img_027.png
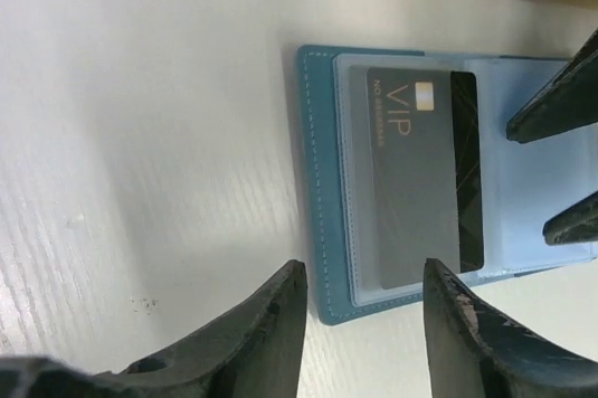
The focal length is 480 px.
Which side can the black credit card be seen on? right
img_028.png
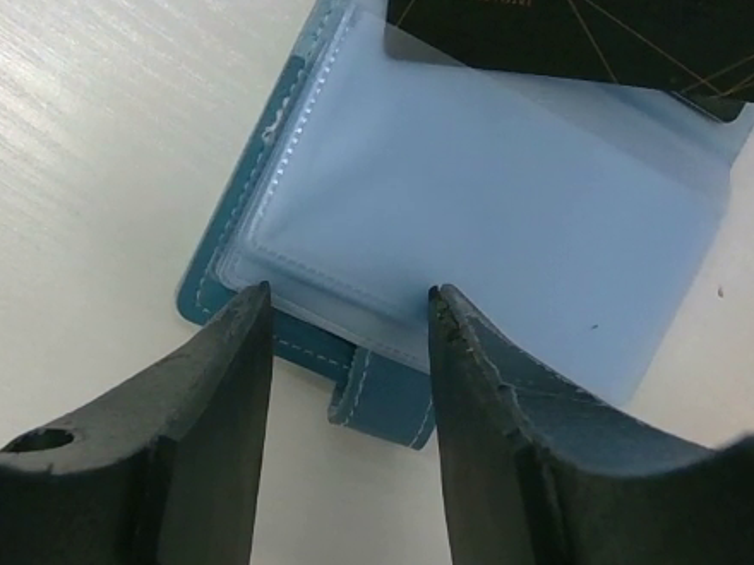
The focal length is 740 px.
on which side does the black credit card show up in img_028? right
